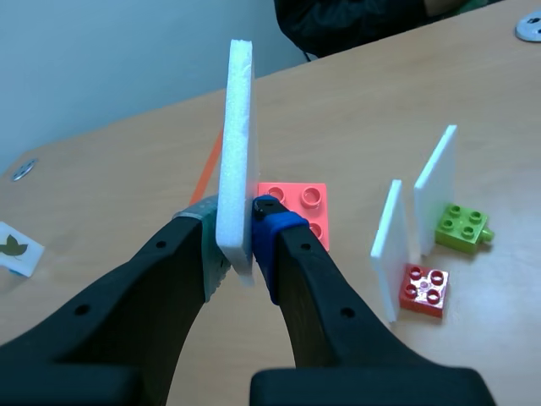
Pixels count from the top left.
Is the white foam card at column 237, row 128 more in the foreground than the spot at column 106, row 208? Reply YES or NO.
YES
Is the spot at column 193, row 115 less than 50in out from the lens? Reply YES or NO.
YES
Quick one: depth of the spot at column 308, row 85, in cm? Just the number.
56.9
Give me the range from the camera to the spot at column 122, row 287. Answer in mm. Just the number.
70
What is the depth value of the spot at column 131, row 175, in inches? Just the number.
24.9
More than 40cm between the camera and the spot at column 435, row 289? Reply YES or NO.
NO
